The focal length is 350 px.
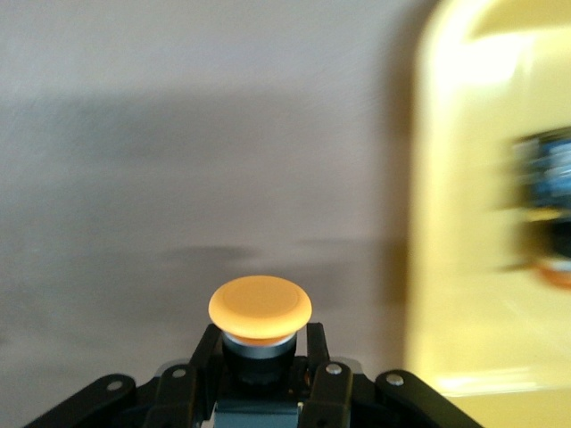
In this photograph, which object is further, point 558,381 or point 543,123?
point 558,381

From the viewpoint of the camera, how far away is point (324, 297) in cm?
20.1

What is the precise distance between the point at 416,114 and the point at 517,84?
0.165 ft

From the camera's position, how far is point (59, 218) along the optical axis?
18.4 cm

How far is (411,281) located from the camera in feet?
0.650

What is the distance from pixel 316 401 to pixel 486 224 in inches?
5.81

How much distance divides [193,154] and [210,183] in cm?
1.7

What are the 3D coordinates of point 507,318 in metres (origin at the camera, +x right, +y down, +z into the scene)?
(0.134, 0.063, 0.209)

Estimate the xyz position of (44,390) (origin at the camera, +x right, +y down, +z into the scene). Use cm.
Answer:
(-15.6, 11.2, 21.9)

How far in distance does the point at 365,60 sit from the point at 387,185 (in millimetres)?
63

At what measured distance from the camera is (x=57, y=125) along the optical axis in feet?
0.555

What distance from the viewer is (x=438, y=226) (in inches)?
7.41

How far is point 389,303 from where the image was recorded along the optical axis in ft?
0.665

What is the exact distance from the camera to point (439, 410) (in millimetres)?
93

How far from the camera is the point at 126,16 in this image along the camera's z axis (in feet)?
0.507

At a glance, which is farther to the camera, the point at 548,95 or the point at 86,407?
the point at 548,95

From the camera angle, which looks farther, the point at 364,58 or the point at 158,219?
the point at 158,219

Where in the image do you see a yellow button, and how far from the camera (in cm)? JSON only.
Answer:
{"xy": [260, 312], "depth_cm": 12.7}
